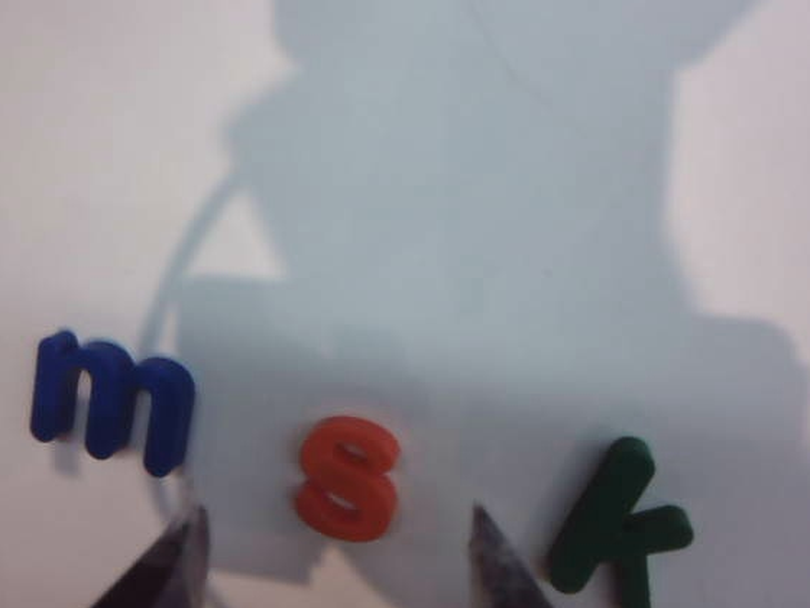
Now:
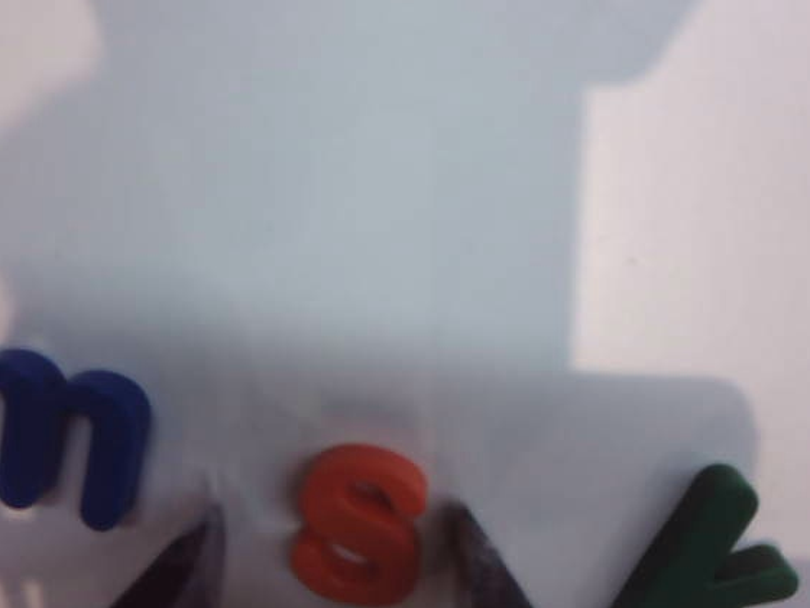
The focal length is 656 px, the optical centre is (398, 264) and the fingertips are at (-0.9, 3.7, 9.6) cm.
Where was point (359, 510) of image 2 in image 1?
[346, 466]
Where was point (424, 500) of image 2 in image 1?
[395, 459]
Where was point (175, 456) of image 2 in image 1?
[215, 424]
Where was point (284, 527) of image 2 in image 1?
[291, 480]
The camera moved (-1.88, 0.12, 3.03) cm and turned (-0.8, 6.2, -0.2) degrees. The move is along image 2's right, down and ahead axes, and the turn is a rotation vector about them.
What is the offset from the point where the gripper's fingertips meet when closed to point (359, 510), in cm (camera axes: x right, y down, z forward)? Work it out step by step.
Match in image 1: (346, 466)
Lens distortion: small
Corrected for the turn = (346, 466) rotated by (0.8, -6.2, 0.2) degrees = (273, 459)
Shift in x = 273 - 359 = -86 px
Pixels from centre = 273 - 398 = -125 px
Depth = (focal length * move right - pixels from centre * move ahead) / shift = (656 * (-1.88) - (-125) * 3.03) / (-86) = (-1233.28 - (-378.75)) / (-86) = -854.53 / (-86) = 9.9 cm
Right of the camera = (x - centre x) * depth / focal length = (359 - 398) * 9.9 / 656 = -0.6 cm
Down from the camera = (y - centre y) * depth / focal length = (510 - 264) * 9.9 / 656 = 3.7 cm
Offset = (right, down, depth) - fingertips = (-0.6, 3.7, 9.9) - (-0.9, 3.7, 9.6) = (0.3, 0.0, 0.3) cm
Between the fingers? yes
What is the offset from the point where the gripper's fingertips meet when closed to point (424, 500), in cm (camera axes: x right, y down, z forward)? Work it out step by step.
Match in image 1: (395, 459)
Lens distortion: small
Corrected for the turn = (395, 459) rotated by (0.8, -6.2, 0.2) degrees = (323, 450)
Shift in x = 323 - 424 = -101 px
Pixels from centre = 323 - 398 = -75 px
Depth = (focal length * move right - pixels from centre * move ahead) / shift = (656 * (-1.88) - (-75) * 3.03) / (-101) = (-1233.28 - (-227.25)) / (-101) = -1006.03 / (-101) = 10.0 cm
Right of the camera = (x - centre x) * depth / focal length = (424 - 398) * 10.0 / 656 = 0.4 cm
Down from the camera = (y - centre y) * depth / focal length = (500 - 264) * 10.0 / 656 = 3.6 cm
Offset = (right, down, depth) - fingertips = (0.4, 3.6, 10.0) - (-0.9, 3.7, 9.6) = (1.3, -0.1, 0.4) cm
Between the fingers? yes
